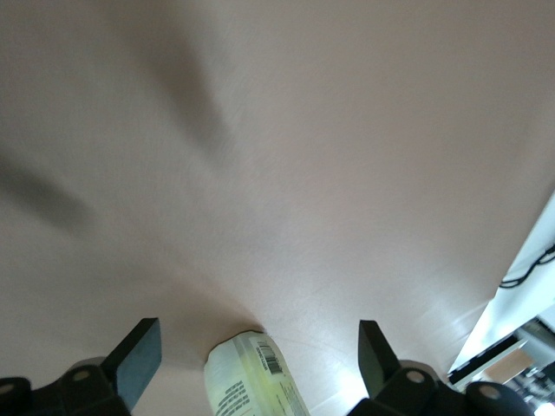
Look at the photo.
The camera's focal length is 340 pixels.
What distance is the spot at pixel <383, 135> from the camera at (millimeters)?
About 217 mm from the camera.

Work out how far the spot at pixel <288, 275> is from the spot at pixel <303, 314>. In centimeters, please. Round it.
Looks like 8 cm.

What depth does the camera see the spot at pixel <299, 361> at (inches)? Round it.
17 in, roughly.

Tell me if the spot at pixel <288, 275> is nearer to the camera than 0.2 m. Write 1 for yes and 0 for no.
0

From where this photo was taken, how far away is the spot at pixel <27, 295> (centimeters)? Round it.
Roughly 17 cm from the viewpoint.

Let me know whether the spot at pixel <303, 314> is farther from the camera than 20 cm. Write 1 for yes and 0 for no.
1

